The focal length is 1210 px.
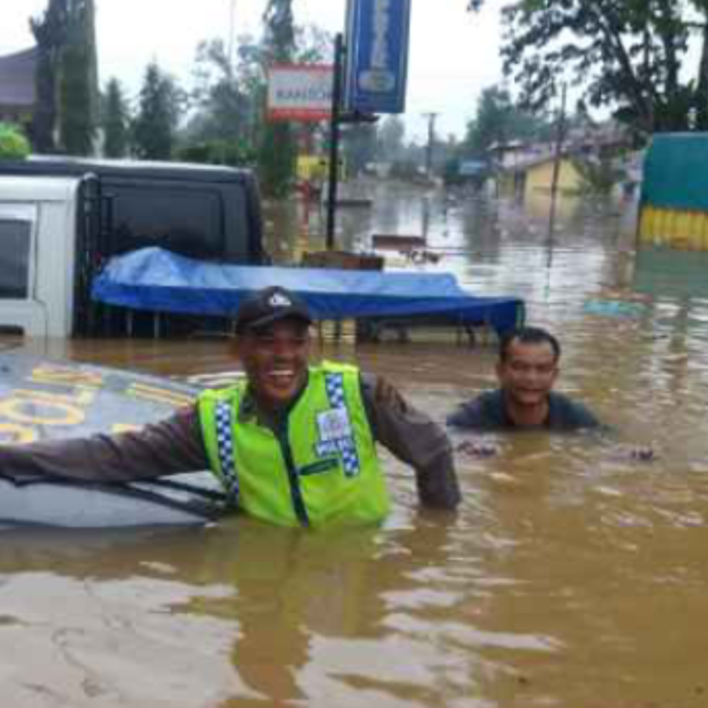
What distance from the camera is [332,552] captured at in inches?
169

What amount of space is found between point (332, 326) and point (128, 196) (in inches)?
96.8

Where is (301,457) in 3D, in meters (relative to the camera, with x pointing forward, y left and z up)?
(4.06, 0.18, -0.35)

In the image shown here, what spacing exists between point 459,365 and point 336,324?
133 cm

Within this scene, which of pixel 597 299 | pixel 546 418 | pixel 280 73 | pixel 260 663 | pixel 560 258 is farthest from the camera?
pixel 560 258

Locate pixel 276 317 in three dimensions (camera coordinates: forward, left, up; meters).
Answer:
(3.82, 0.24, 0.11)

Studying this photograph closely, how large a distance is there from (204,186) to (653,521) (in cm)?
517

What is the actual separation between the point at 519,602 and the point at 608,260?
64.4ft

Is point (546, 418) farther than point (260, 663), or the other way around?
point (546, 418)

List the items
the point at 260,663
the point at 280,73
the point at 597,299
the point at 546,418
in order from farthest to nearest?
the point at 280,73, the point at 597,299, the point at 546,418, the point at 260,663

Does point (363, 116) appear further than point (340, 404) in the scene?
Yes

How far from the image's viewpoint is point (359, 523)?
440 centimetres

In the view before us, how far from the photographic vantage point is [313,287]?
9.32 metres

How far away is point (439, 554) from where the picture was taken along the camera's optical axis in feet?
15.0

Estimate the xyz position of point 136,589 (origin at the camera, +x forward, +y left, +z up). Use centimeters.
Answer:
(382, 69, -75)

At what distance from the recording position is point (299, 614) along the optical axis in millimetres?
3816

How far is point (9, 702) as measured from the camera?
3.07 metres

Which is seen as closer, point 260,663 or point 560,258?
point 260,663

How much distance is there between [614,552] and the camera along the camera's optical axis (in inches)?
190

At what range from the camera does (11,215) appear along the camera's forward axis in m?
7.98

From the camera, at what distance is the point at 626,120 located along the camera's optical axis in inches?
1810

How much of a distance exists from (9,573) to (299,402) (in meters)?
1.07

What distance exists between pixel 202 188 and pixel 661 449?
4.23 meters
